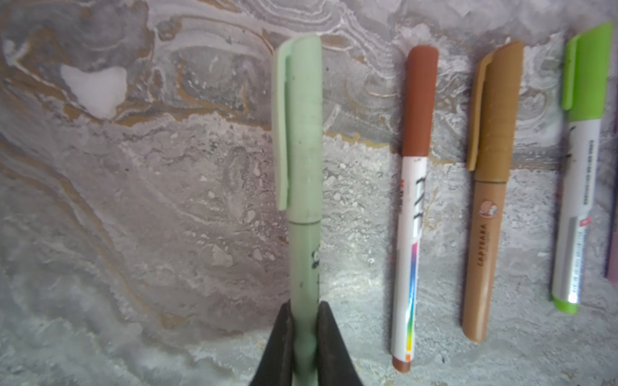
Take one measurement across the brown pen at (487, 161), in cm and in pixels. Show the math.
True span ≈ 13.4 cm
Opposite edges: (466, 336), (501, 47)
Apparent span = √((501 - 466)² + (336 - 47)²) = 291 px
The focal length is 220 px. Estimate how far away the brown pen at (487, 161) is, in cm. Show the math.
Distance = focal length × true span / apparent span = 220 × 13.4 / 291 = 10.1 cm
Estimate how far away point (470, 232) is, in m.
0.12
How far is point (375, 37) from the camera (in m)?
0.10
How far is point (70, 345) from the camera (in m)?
0.09
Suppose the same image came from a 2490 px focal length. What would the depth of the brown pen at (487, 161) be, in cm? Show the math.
Distance = focal length × true span / apparent span = 2490 × 13.4 / 291 = 114.7 cm
